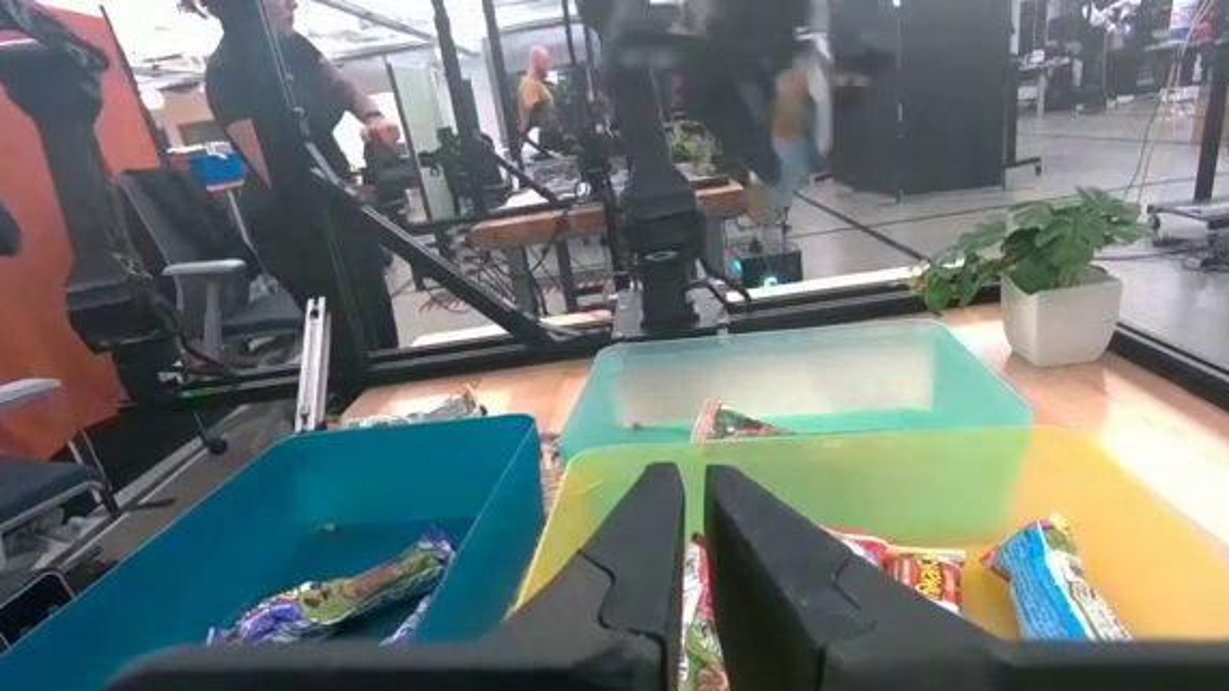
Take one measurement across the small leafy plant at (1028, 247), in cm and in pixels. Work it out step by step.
True size: about 6.4 cm
Edges: (1017, 208), (1040, 289)
Size in the image = sqrt((1040 - 1017)^2 + (289 - 208)^2) = 84 px
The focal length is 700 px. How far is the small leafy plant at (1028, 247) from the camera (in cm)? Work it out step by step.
Depth = focal length * true size / size in the image = 700 * 6.4 / 84 = 53.3 cm
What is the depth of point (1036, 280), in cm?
53.5
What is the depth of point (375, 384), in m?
0.780
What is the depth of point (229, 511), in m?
0.407
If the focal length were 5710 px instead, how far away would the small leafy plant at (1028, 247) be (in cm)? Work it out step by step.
Depth = focal length * true size / size in the image = 5710 * 6.4 / 84 = 435.0 cm
